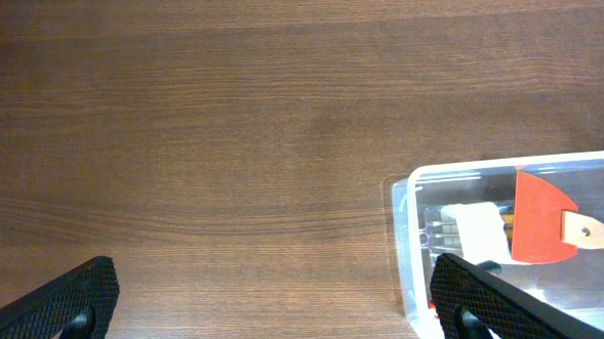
**Question:** Please state the horizontal and vertical adjustment that aligns the gripper's axis with the container at pixel <564, 283>.
**Answer:** 32.7 cm to the right, 22.3 cm down

**Question:** How far forward must the end effector still travel before its fingertips draw level with the container at pixel <564, 283>?
**Answer:** 20.3 cm

**Question:** Align with the orange scraper at pixel <553, 230>: left or right?
**Answer:** right

